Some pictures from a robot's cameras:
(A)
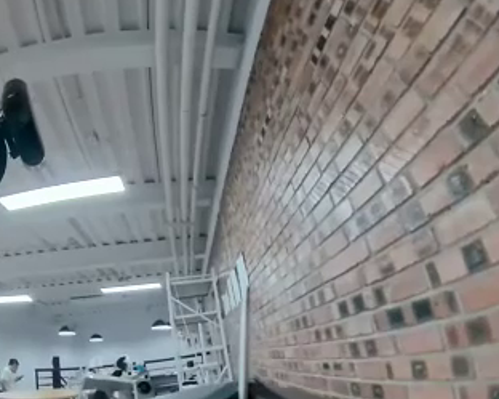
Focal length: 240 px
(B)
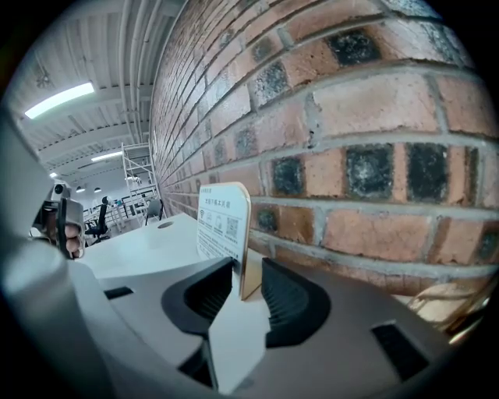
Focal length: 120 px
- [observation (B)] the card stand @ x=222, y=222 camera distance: 0.12 m
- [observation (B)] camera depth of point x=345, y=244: 0.10 m
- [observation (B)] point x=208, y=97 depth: 0.20 m
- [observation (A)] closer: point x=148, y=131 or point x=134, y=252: Point x=148, y=131
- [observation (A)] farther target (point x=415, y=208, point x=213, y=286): Point x=213, y=286
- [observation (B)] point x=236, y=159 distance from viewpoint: 0.19 m
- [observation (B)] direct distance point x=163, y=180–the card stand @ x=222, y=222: 1.42 m
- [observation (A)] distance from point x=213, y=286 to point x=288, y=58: 2.61 m
